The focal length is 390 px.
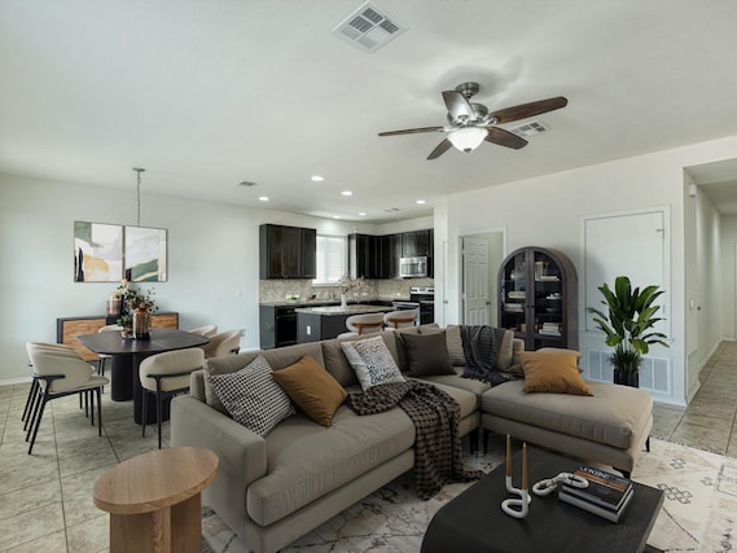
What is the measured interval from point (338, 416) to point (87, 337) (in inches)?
123

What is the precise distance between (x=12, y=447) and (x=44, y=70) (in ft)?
9.59

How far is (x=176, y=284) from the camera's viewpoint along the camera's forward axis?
254 inches

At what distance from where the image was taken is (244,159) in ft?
14.8

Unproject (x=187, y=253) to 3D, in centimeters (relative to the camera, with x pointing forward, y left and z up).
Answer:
(660, 307, 39)

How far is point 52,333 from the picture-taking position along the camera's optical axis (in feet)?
17.6

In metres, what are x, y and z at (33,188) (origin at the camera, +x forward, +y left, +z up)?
(5.26, 4.52, 1.19)

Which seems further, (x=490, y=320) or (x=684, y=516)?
(x=490, y=320)

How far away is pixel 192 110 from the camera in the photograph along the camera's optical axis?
3.20m

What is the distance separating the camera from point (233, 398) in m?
2.25

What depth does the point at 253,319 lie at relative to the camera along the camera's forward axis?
747cm

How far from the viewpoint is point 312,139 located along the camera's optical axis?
3.85m

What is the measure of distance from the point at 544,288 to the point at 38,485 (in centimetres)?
520

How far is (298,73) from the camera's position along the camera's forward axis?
104 inches

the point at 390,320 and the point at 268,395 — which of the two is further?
the point at 390,320

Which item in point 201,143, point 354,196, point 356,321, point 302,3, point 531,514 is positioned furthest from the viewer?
point 354,196

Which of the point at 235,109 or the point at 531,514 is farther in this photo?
the point at 235,109

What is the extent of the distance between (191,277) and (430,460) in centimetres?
544

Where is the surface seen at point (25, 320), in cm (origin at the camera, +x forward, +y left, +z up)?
(518, 456, -59)

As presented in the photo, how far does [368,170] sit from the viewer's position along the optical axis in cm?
493

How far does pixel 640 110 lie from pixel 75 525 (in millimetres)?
4880

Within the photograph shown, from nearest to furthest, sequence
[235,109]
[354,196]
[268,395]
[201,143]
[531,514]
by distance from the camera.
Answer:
[531,514]
[268,395]
[235,109]
[201,143]
[354,196]

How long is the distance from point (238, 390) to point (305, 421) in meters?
0.46
